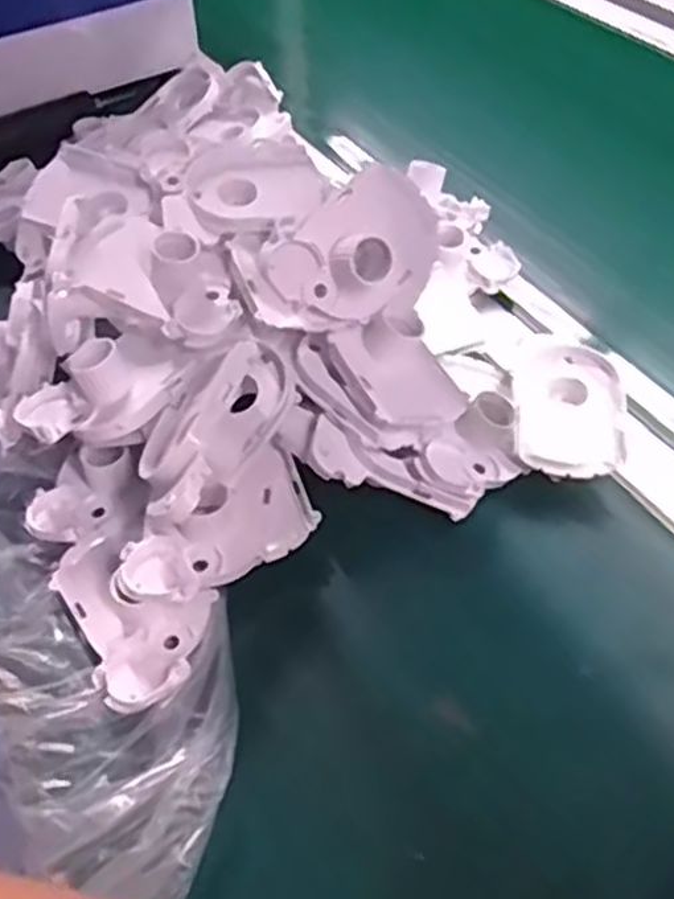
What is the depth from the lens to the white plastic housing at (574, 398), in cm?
51.6
